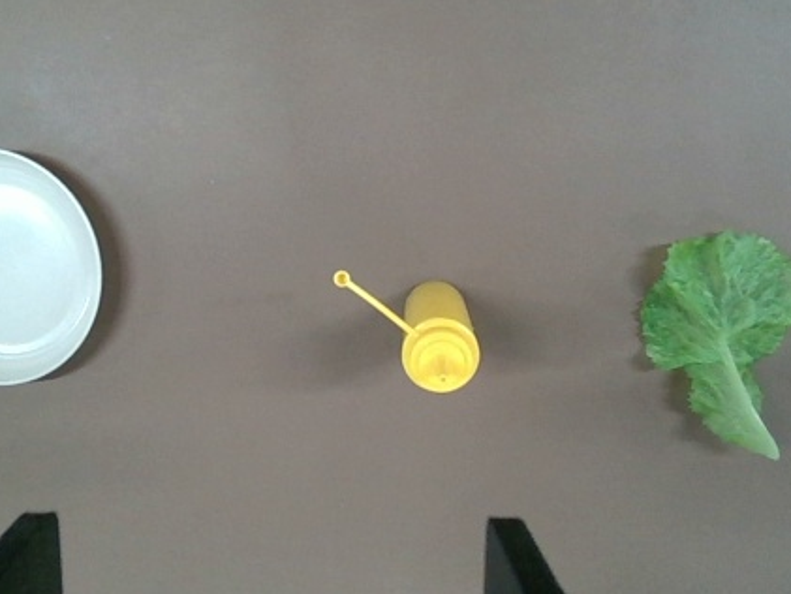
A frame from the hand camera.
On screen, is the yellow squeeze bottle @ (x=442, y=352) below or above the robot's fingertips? above
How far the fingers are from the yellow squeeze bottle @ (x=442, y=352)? 285 mm
